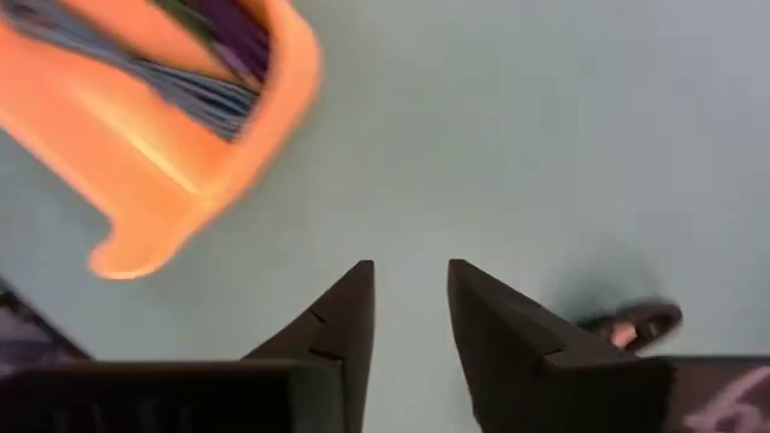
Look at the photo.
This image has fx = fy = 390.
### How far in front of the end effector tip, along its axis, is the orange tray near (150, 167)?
138 millimeters

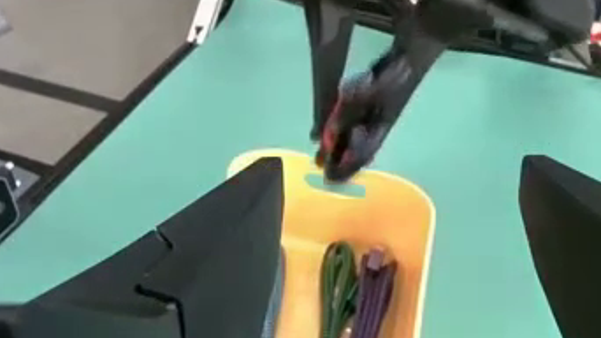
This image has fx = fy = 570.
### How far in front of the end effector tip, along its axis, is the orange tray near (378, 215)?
258 millimeters

